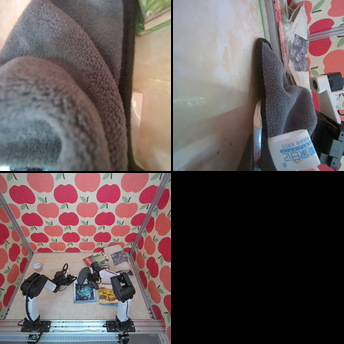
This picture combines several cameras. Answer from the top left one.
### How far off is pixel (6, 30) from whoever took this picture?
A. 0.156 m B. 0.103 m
A. 0.156 m

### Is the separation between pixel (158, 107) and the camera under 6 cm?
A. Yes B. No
B. No

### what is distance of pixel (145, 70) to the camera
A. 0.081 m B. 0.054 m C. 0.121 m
A. 0.081 m

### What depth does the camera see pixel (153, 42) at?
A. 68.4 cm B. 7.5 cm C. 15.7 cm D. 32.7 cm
B. 7.5 cm

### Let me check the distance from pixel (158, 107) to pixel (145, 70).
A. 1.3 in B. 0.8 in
A. 1.3 in

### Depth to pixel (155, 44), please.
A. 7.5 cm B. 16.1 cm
A. 7.5 cm

